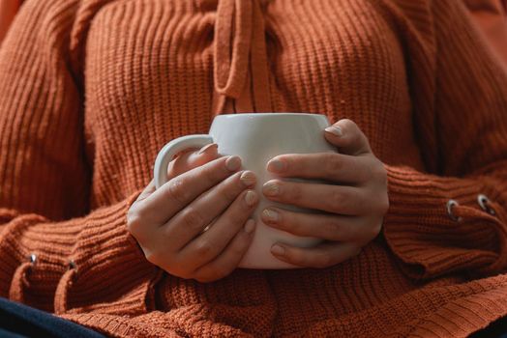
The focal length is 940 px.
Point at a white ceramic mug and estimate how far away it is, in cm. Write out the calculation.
Position in the image: (254, 157)
Edge pixels: (247, 115), (280, 267)
Span in the image = √((280 − 247)² + (267 − 115)²) = 156 px
Actual span ≈ 9.8 cm
Distance from the camera = focal length × actual span / span in the image = 940 × 9.8 / 156 = 59.1 cm
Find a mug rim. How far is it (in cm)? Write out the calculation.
Position in the image: (271, 114)
Edge pixels: (215, 116), (325, 114)
Span in the image = √((325 − 215)² + (116 − 114)²) = 110 px
Actual span ≈ 7.0 cm
Distance from the camera = focal length × actual span / span in the image = 940 × 7.0 / 110 = 59.8 cm
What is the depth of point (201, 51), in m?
0.773
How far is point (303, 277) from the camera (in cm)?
68.0
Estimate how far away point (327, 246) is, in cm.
62.5
